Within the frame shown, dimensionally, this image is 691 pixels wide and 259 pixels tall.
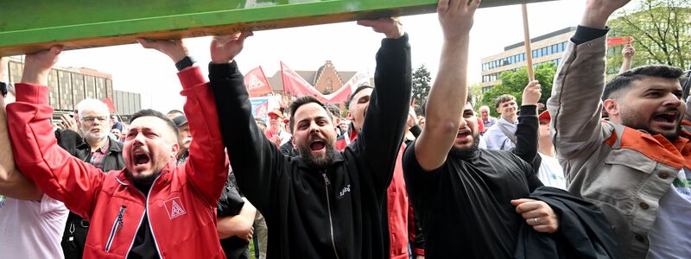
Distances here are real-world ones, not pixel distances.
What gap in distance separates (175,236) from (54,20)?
1.13 m

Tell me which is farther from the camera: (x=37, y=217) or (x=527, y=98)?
(x=527, y=98)

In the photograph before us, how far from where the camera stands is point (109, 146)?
14.9 feet

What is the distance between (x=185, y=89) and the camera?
1.96m

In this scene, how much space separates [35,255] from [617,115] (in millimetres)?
3434

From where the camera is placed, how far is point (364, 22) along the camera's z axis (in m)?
1.79

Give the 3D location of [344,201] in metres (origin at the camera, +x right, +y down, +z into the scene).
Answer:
(-0.01, 0.37, 2.11)

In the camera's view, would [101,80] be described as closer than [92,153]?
No

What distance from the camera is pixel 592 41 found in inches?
74.4

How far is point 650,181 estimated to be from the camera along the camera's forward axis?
205cm

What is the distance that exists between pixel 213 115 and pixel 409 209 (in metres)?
2.13

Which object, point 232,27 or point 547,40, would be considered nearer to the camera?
point 232,27

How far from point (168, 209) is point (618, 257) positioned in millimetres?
2217

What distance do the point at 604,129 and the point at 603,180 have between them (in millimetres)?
281

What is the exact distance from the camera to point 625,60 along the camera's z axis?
14.7ft

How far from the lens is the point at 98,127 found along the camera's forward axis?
15.9 feet

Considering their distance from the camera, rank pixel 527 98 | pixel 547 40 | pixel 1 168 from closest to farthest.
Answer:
pixel 1 168
pixel 527 98
pixel 547 40

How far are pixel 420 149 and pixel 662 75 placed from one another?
4.75ft

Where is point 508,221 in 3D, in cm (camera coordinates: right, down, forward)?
(83, 47, 210)

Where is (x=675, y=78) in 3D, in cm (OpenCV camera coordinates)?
(183, -28, 227)

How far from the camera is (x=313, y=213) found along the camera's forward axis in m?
2.06

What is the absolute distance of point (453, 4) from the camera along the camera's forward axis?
1622 millimetres

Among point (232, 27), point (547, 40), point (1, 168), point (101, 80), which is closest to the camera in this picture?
point (232, 27)
